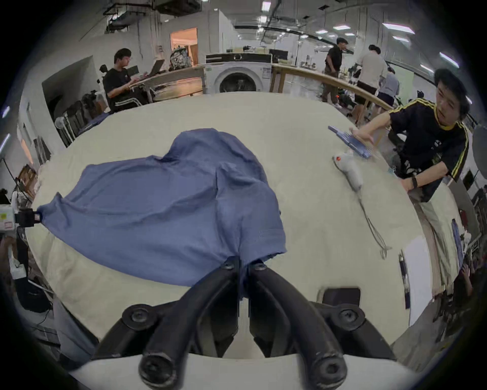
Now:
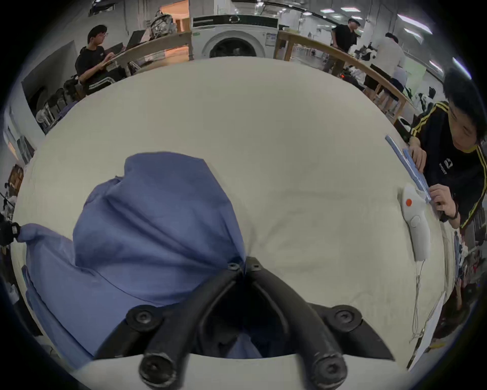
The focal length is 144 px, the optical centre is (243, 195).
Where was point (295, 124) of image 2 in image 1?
[268, 131]
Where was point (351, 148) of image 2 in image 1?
[300, 139]
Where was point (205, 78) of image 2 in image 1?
[221, 109]
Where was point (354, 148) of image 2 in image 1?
[302, 139]
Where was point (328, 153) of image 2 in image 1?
[283, 141]
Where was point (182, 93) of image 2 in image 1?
[210, 117]
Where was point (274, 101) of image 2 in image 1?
[260, 121]
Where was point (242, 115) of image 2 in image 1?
[243, 128]
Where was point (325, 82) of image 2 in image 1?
[301, 105]
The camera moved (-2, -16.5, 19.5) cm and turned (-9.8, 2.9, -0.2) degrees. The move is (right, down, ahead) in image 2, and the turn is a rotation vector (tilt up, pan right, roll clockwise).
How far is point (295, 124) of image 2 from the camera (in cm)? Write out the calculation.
In image 1: (268, 131)
Lens distortion: too large to triangulate
Depth ≈ 20.0 cm
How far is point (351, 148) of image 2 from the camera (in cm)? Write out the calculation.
In image 1: (300, 139)
Lens distortion: too large to triangulate
Depth ≈ 19.0 cm
